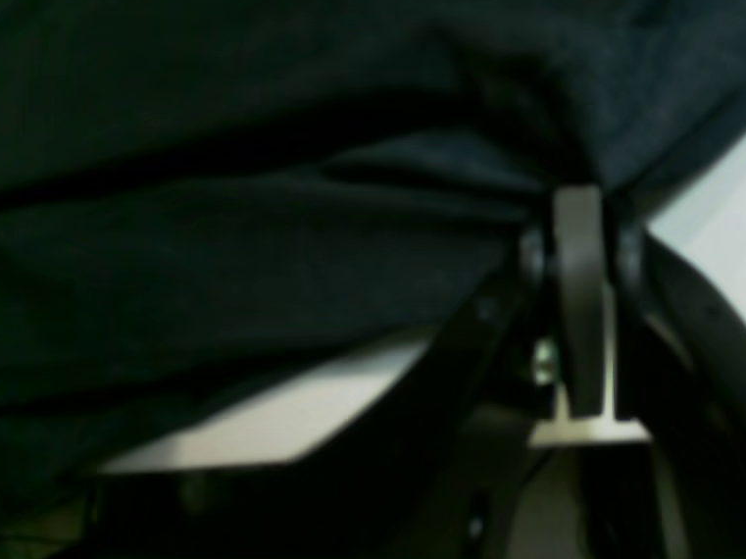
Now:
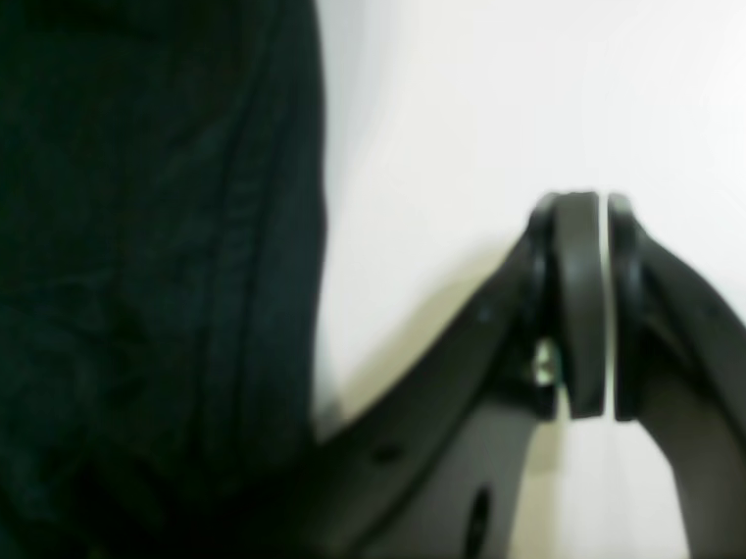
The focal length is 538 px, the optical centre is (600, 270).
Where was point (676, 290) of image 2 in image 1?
on the gripper
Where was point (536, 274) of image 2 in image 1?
on the gripper
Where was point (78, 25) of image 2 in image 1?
out of view
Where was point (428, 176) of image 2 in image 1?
out of view
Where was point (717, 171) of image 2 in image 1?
out of view
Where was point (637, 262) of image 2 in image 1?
on the gripper
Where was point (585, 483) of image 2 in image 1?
out of view
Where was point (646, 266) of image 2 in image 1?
on the gripper
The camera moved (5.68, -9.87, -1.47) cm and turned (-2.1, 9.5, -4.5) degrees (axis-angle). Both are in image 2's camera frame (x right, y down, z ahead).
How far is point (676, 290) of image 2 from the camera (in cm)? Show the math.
Match in image 1: it moves with the camera, so can't triangulate
Estimated depth: about 8.6 cm
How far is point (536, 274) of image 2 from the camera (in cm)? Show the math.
Match in image 1: it moves with the camera, so can't triangulate
Estimated depth: about 9.5 cm
